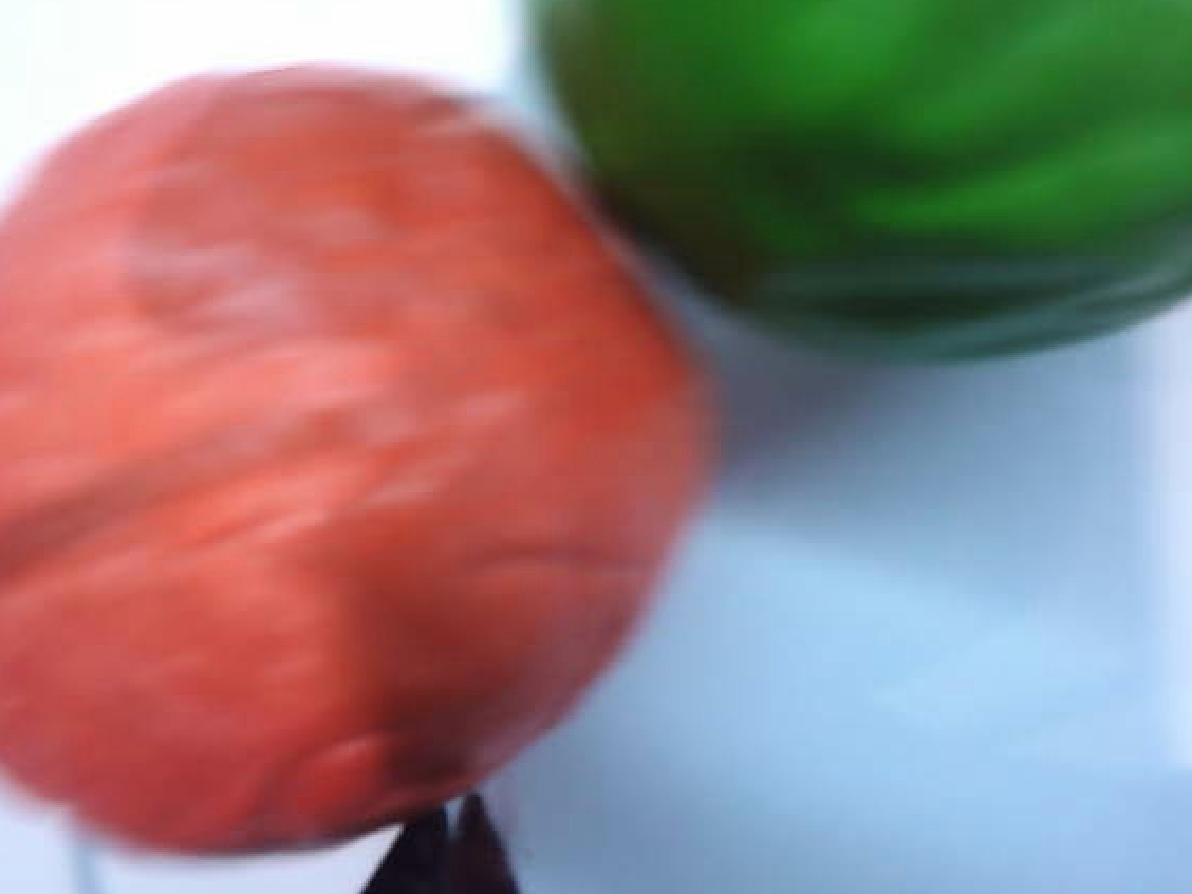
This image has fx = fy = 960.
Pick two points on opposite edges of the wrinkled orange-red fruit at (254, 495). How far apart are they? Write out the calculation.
Actual size ≈ 6.0 cm
Edges: (16, 776), (535, 166)
Size in the image = √((535 − 16)² + (776 − 166)²) = 801 px
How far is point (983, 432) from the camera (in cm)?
12.6
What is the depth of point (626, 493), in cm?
7.3
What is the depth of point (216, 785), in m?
0.06
